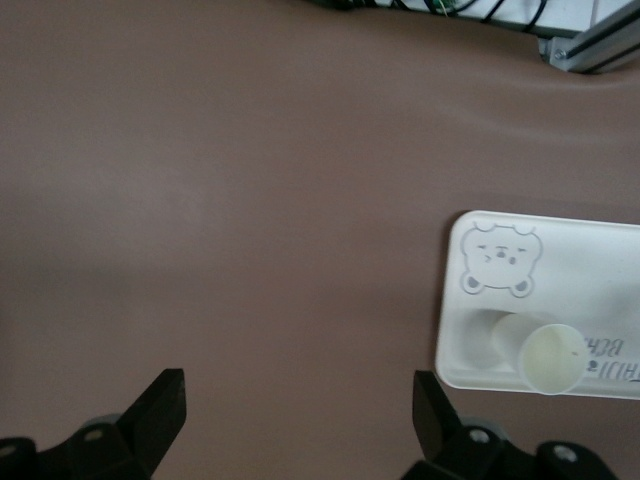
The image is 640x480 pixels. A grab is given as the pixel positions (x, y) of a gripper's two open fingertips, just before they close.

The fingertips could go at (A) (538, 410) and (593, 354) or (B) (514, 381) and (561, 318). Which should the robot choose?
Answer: B

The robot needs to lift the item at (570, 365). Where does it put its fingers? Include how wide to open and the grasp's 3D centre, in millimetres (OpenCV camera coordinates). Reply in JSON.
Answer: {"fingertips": [[516, 383], [558, 316]], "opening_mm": 90, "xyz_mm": [244, 120, 438]}

